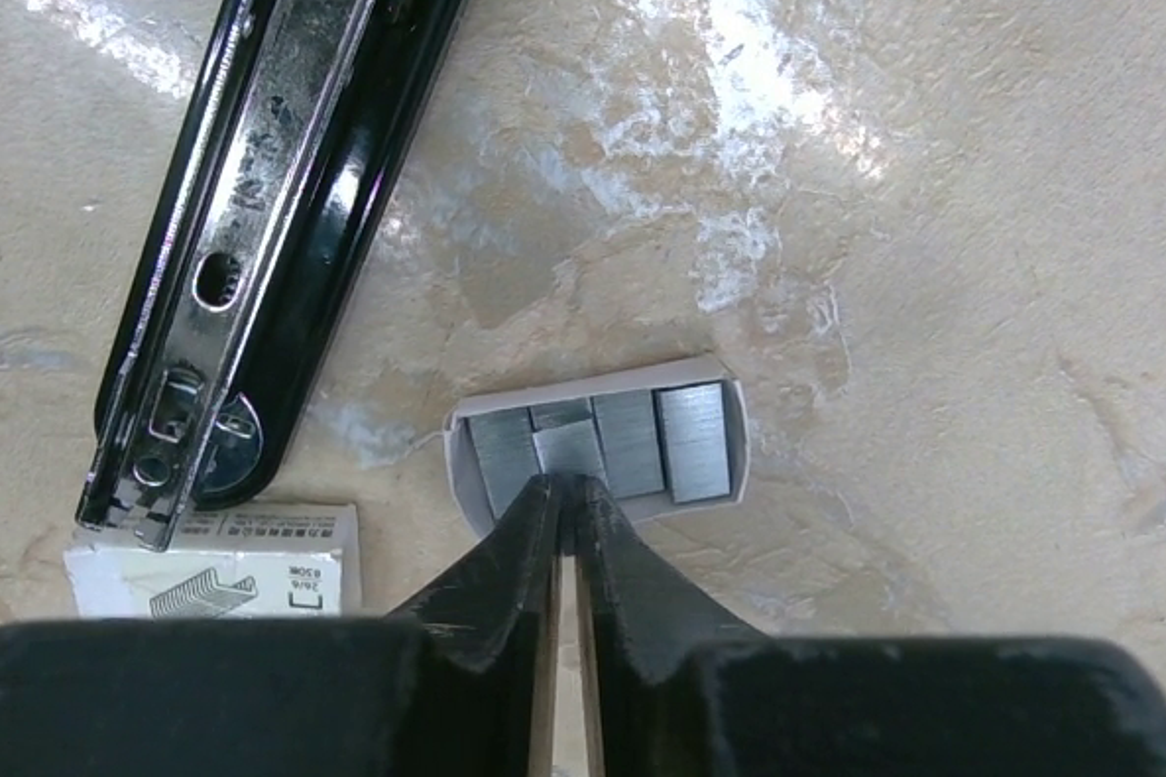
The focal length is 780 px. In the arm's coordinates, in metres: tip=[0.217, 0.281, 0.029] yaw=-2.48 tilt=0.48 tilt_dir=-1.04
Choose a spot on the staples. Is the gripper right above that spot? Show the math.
Staples: pixel (622, 443)
Going straight down, the gripper lands at: (563, 461)
Error right in the picture ~ 0.012 m
Error up in the picture ~ 0.003 m
Picture right, in the arm's axes = (cos(yaw), sin(yaw)) = (cos(-2.48), sin(-2.48)) = (-0.789, -0.614)
Picture up, in the arm's axes = (-sin(yaw), cos(yaw)) = (0.614, -0.789)
Move = error right * picture right + error up * picture up = 0.012 * (-0.789, -0.614) + 0.003 * (0.614, -0.789) = (-0.008, -0.010) m
New position = tip + move = (0.217, 0.281) + (-0.008, -0.010) = (0.209, 0.271) m
Length of the move = sqrt((-0.008)**2 + (-0.010)**2) = 0.013 m
Lined up (within 0.02 m)? 0.013 < 0.02, so yes
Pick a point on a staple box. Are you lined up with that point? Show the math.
Staple box: pixel (215, 567)
Going straight down, the gripper lands at: (563, 461)
Error right in the picture ~ -0.071 m
Error up in the picture ~ -0.017 m
Picture right, in the arm's axes = (cos(yaw), sin(yaw)) = (cos(-2.48), sin(-2.48)) = (-0.789, -0.614)
Picture up, in the arm's axes = (-sin(yaw), cos(yaw)) = (0.614, -0.789)
Move = error right * picture right + error up * picture up = -0.071 * (-0.789, -0.614) + (-0.017) * (0.614, -0.789) = (0.046, 0.057) m
New position = tip + move = (0.217, 0.281) + (0.046, 0.057) = (0.263, 0.338) m
Length of the move = sqrt(0.046**2 + 0.057**2) = 0.073 m
Lined up (within 0.02 m)? 0.073 >= 0.02, so no
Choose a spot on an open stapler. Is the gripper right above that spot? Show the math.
Open stapler: pixel (286, 211)
Going straight down, the gripper lands at: (563, 461)
Error right in the picture ~ -0.043 m
Error up in the picture ~ 0.055 m
Picture right, in the arm's axes = (cos(yaw), sin(yaw)) = (cos(-2.48), sin(-2.48)) = (-0.789, -0.614)
Picture up, in the arm's axes = (-sin(yaw), cos(yaw)) = (0.614, -0.789)
Move = error right * picture right + error up * picture up = -0.043 * (-0.789, -0.614) + 0.055 * (0.614, -0.789) = (0.068, -0.017) m
New position = tip + move = (0.217, 0.281) + (0.068, -0.017) = (0.285, 0.264) m
Length of the move = sqrt(0.068**2 + (-0.017)**2) = 0.070 m
Lined up (within 0.02 m)? 0.070 >= 0.02, so no
